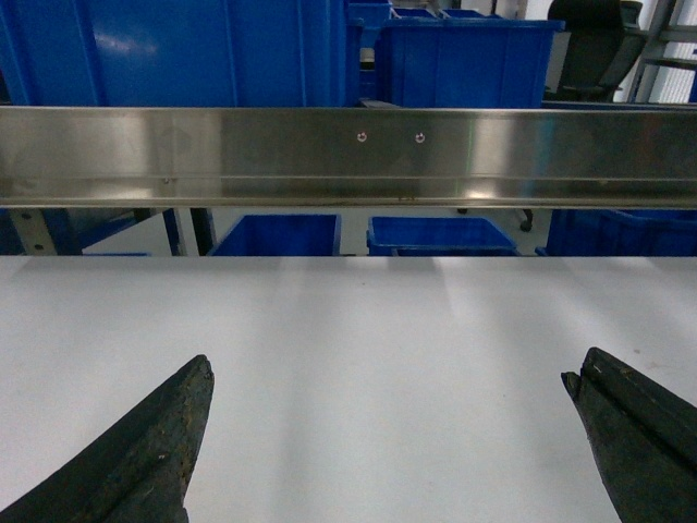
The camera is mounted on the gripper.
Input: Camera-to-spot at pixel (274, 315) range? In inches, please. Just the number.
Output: 17.4
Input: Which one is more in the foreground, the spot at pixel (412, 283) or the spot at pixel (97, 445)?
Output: spot at pixel (97, 445)
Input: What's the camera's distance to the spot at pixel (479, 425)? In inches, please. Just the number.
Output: 13.0
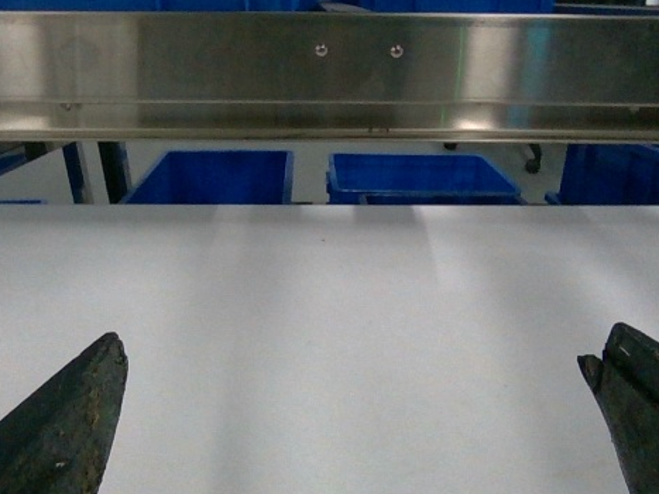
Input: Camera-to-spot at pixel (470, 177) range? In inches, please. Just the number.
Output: 57.0
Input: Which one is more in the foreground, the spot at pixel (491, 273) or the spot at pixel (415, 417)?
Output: spot at pixel (415, 417)
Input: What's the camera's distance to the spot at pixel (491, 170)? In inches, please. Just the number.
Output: 53.1
